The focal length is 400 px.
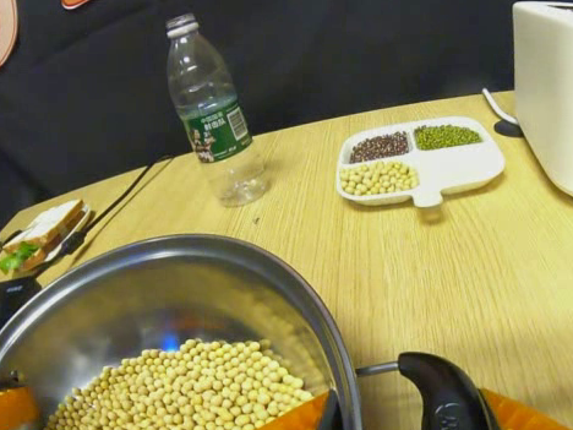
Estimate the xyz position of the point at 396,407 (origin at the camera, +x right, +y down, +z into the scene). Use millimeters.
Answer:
(50, 113, 176)

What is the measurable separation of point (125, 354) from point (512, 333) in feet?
0.868

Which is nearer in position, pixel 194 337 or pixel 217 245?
pixel 217 245

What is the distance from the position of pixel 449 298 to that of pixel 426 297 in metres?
0.015

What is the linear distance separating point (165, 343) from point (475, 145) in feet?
1.102

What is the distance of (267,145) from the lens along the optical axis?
56.0 centimetres

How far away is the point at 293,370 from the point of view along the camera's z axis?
0.202m

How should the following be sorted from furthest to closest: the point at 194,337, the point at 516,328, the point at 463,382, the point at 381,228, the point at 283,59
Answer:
the point at 283,59, the point at 381,228, the point at 194,337, the point at 516,328, the point at 463,382

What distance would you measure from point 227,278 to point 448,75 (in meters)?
0.551

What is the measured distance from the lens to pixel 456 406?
0.100m

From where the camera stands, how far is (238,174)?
1.358 ft

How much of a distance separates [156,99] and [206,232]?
40.5cm

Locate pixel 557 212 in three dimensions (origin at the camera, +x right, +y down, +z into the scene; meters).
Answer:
(0.206, -0.004, 0.251)

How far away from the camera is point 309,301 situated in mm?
161

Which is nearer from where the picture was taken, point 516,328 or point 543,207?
point 516,328

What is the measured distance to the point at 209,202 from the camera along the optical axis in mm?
458

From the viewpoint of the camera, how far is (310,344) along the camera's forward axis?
0.173 metres

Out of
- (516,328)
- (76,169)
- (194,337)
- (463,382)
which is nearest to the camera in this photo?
(463,382)

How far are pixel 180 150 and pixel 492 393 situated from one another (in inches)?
27.87

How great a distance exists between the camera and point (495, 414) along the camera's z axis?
10.1 cm

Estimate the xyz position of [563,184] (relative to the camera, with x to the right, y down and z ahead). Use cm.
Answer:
(20.7, -2.9, 24.4)

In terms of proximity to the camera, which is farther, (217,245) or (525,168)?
(525,168)

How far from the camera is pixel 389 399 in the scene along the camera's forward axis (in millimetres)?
181
